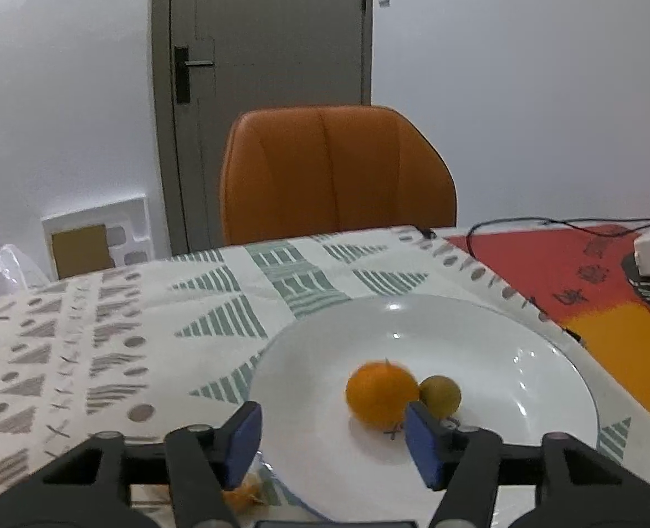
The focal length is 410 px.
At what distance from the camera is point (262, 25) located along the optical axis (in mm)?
1418

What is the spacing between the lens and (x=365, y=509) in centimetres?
17.0

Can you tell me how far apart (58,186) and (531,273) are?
63.80 inches

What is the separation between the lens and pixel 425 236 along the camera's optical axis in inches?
20.01

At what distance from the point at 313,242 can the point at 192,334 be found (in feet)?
0.715

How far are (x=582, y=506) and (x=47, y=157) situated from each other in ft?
5.746

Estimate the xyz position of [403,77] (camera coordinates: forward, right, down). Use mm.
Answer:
(1428, 287, -710)

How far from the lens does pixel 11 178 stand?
1.268 meters

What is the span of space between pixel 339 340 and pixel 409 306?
2.36 inches

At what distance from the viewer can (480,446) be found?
0.281 feet

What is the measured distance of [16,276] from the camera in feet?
4.008

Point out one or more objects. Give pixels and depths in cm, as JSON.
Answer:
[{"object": "green fruit", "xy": [441, 394], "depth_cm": 22.1}, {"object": "orange", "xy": [381, 392], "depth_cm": 21.8}]

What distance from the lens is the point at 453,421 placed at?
23.3cm

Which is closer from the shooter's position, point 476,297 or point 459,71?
point 476,297

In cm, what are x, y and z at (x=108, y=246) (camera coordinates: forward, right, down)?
(149.7, -86.6, -9.1)

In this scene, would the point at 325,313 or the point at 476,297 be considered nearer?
the point at 325,313

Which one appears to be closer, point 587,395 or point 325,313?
point 587,395

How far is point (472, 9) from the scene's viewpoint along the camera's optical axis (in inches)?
38.81
